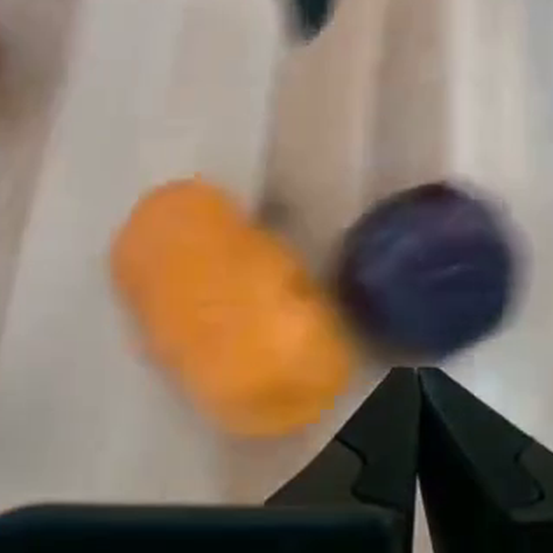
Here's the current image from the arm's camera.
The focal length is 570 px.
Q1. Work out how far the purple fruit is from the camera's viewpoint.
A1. Approximately 17 centimetres

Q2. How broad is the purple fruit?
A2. Approximately 6 centimetres

